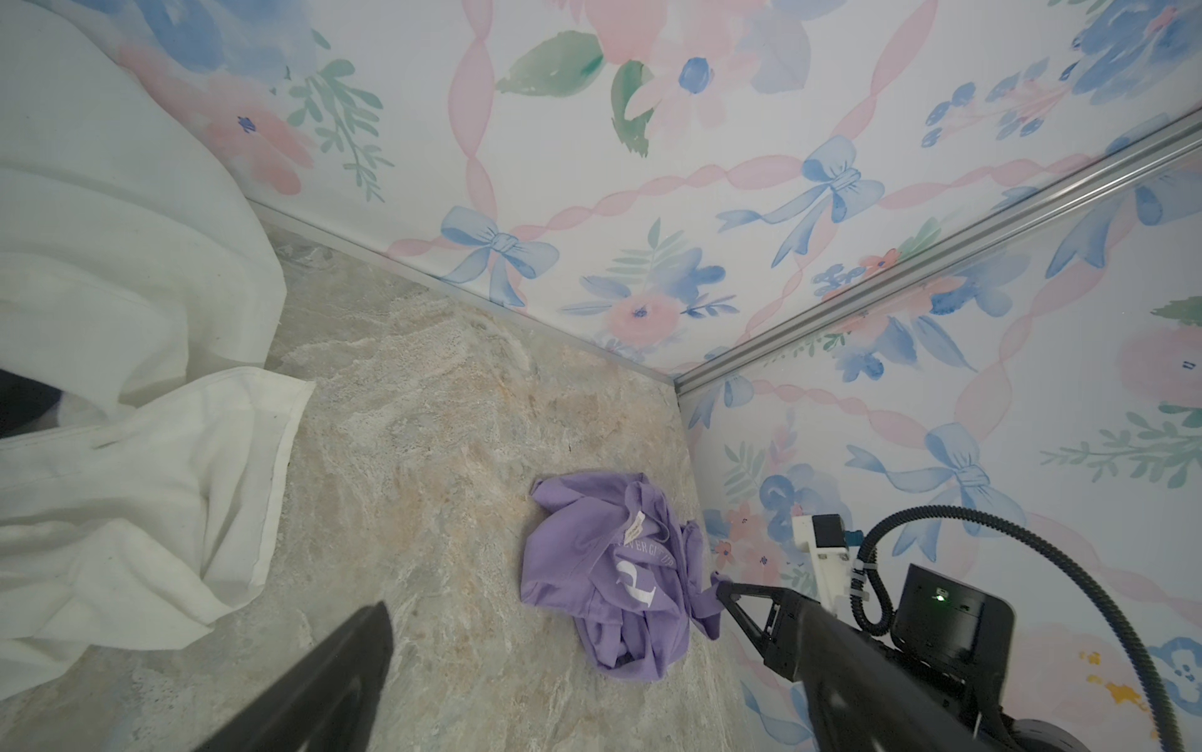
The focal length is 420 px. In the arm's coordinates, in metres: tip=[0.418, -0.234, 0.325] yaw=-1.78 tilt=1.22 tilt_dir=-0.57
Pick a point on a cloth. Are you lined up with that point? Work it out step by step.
Cloth: at (615, 562)
Going straight down, the gripper lands at: (257, 678)
Gap right in the picture ≈ 0.283 m
Gap up in the picture ≈ 0.104 m
Picture right, in the arm's axes = (cos(yaw), sin(yaw)) = (cos(-1.78), sin(-1.78)) = (-0.208, -0.978)
Picture up, in the arm's axes = (-sin(yaw), cos(yaw)) = (0.978, -0.208)
Move = gap right * picture right + gap up * picture up = 0.283 * (-0.208, -0.978) + 0.104 * (0.978, -0.208) = (0.043, -0.298) m
Target = tip + move = (0.418, -0.234) + (0.043, -0.298) = (0.461, -0.532) m
Length of the move = sqrt(0.043^2 + (-0.298)^2) = 0.301 m
Lined up (within 0.02 m)? 0.301 >= 0.02, so no
